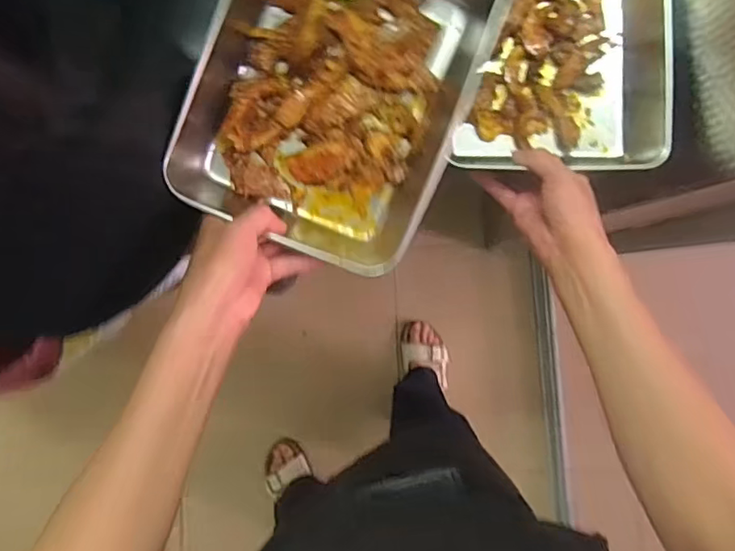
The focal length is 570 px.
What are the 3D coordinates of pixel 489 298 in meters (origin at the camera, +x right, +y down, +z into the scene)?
(0.264, 0.044, 1.271)

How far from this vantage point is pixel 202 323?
1.223 feet

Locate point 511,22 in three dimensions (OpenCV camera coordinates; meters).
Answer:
(0.138, -0.244, 0.529)

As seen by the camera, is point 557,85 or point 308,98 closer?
point 308,98

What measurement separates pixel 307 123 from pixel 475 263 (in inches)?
33.66

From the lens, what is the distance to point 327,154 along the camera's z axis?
0.460 meters

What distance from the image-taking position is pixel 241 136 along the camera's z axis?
1.480ft

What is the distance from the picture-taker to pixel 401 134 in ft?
1.514

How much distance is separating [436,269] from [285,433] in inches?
20.36

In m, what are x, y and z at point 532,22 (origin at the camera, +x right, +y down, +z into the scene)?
(0.157, -0.244, 0.528)

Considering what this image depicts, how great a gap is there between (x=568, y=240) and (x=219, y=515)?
1.139 meters

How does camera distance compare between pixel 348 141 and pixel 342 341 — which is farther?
pixel 342 341

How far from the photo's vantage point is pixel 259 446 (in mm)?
1356

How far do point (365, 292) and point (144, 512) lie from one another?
3.145 feet

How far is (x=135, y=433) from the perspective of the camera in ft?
1.138

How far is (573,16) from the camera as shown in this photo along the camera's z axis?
0.528m

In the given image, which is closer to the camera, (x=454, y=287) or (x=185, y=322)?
(x=185, y=322)

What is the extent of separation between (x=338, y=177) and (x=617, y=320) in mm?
239

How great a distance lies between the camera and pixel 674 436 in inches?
15.28

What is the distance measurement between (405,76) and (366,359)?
3.043 ft

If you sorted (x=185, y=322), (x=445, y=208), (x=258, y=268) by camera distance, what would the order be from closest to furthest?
(x=185, y=322)
(x=258, y=268)
(x=445, y=208)

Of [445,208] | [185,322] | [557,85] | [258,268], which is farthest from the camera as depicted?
[445,208]

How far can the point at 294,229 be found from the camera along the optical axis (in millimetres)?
481
